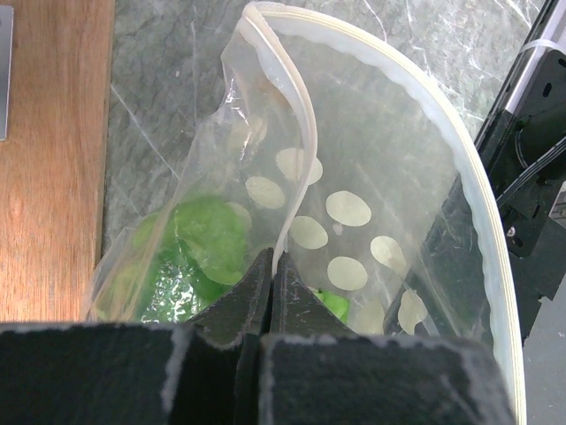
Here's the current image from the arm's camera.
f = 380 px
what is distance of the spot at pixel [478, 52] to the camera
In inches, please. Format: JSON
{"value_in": 14.0}
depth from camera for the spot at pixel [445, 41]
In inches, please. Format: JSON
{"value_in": 13.9}
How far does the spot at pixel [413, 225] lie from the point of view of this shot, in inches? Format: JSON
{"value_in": 12.4}
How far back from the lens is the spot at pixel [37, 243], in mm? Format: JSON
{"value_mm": 271}
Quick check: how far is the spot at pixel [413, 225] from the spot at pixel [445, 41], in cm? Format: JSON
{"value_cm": 18.1}
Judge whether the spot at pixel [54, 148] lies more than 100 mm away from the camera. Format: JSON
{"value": true}
